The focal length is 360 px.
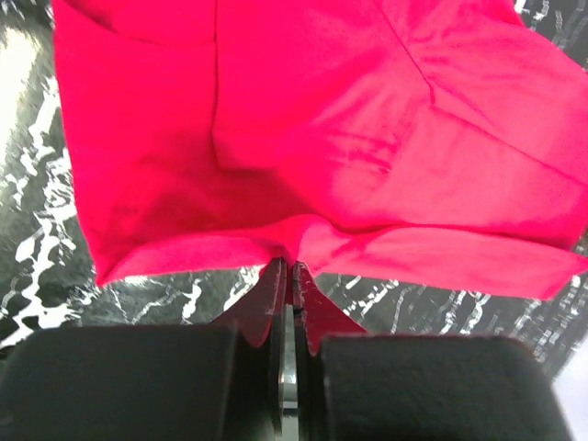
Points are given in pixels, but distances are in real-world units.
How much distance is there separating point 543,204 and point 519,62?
0.194 meters

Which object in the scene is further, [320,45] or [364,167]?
[364,167]

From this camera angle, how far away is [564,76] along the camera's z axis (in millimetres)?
361

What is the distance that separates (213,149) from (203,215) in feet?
0.147

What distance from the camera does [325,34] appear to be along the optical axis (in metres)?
0.239

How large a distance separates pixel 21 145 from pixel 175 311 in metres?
0.150

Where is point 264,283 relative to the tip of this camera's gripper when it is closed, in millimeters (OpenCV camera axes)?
(-8, 0, -35)

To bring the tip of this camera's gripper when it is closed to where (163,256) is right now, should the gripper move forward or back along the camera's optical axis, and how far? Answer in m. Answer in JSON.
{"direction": "forward", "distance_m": 0.076}

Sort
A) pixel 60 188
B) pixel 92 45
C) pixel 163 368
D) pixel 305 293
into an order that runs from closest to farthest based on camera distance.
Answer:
pixel 163 368 < pixel 305 293 < pixel 92 45 < pixel 60 188

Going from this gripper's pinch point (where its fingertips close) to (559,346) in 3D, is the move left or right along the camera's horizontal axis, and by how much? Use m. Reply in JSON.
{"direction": "right", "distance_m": 0.027}

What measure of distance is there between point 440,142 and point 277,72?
0.564 feet

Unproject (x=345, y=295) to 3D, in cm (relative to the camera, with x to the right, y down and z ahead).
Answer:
(4.9, 7.0, 35.1)

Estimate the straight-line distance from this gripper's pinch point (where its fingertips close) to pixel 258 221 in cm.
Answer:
11.4

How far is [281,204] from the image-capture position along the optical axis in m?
0.267

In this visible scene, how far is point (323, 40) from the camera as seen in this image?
0.787 ft

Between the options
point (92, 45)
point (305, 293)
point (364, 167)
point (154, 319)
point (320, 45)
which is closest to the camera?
point (305, 293)

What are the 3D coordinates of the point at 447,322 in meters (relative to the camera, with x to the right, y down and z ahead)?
(0.193, 0.125, 0.450)

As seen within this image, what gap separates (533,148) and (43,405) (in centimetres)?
46.4

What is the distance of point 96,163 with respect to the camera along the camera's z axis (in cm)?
20.6

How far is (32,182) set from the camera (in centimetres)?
20.5

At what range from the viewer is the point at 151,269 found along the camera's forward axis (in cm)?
23.0

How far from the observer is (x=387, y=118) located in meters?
0.290

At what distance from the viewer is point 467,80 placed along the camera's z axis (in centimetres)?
31.2

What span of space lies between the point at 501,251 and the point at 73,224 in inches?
16.30

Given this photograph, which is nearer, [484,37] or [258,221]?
[258,221]

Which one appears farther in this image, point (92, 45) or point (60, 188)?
point (60, 188)

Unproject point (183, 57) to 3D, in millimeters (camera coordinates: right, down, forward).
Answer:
(-65, -97, 207)
